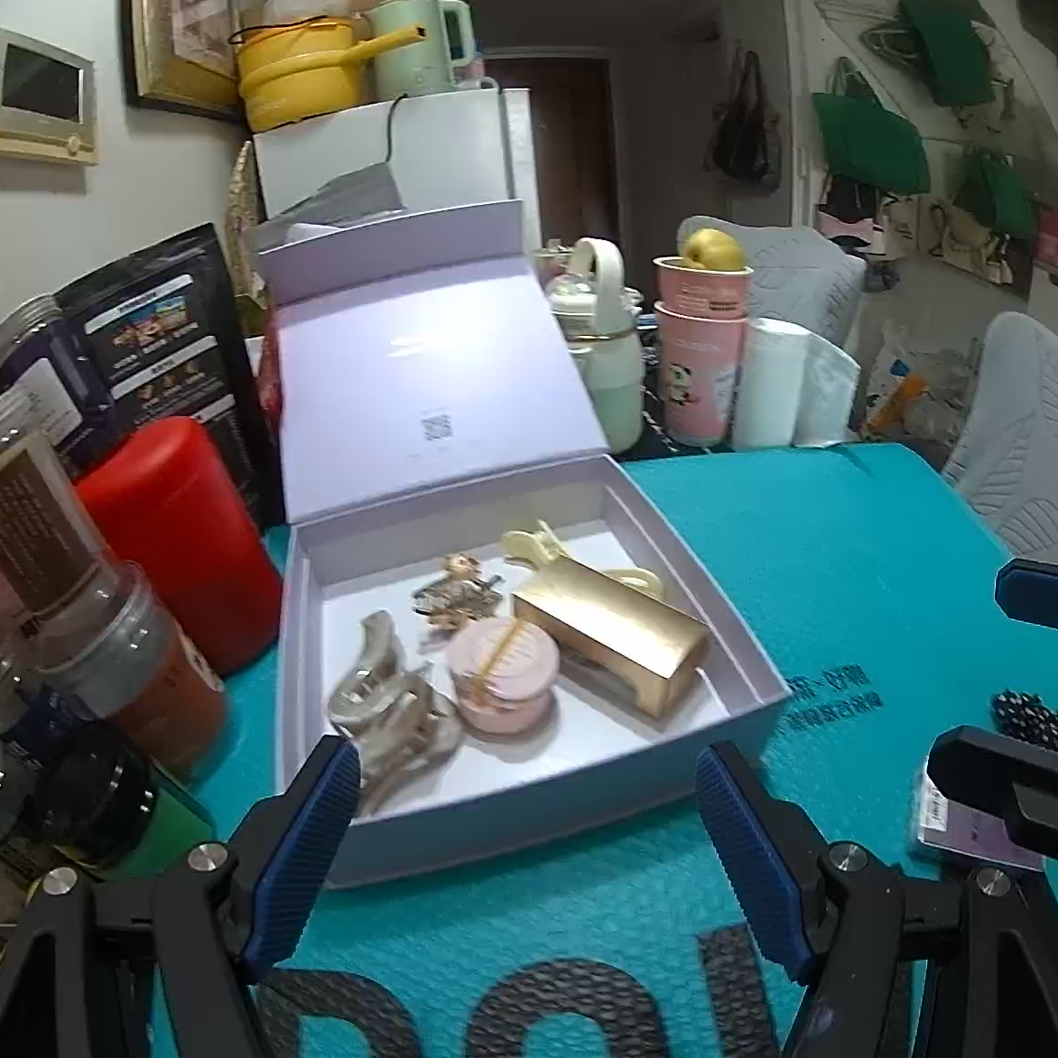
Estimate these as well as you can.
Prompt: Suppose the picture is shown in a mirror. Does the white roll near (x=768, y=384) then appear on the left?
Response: yes

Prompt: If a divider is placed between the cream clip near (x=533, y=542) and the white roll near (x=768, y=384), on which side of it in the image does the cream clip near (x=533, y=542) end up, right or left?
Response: left

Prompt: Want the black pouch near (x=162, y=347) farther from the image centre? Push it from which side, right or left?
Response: right

